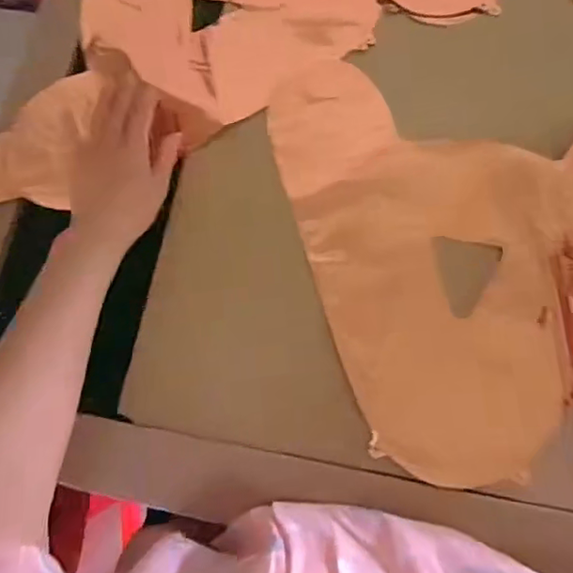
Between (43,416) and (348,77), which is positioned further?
(348,77)

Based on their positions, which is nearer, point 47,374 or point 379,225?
point 47,374

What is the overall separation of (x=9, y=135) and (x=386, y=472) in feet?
1.496

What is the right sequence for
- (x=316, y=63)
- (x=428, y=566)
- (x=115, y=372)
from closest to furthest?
(x=428, y=566) < (x=115, y=372) < (x=316, y=63)

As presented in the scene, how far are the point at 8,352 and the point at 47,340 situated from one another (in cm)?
2.6

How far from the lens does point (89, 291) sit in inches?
17.72

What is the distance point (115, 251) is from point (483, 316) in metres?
0.310

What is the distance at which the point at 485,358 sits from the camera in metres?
0.484

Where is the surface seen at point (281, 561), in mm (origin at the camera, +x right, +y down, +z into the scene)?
(-3, 147, 333)

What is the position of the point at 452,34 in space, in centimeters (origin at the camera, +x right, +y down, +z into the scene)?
(17.1, -26.0, 55.4)

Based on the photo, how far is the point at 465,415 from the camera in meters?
0.483

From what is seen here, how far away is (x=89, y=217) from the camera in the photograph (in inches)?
18.11

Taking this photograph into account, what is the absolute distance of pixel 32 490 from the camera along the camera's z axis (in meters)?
0.399

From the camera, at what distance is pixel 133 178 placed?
47.0 cm

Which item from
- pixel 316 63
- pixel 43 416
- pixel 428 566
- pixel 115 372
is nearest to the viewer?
pixel 428 566

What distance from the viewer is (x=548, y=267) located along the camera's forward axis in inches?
19.00

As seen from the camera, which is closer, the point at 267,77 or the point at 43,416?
the point at 43,416

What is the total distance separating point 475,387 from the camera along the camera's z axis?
484 mm

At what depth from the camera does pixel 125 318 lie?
479 millimetres

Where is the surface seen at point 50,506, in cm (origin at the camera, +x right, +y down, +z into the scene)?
(-15.8, 14.4, 40.6)

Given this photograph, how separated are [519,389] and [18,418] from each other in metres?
0.380

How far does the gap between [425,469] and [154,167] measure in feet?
1.093

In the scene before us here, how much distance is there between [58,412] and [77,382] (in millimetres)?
24
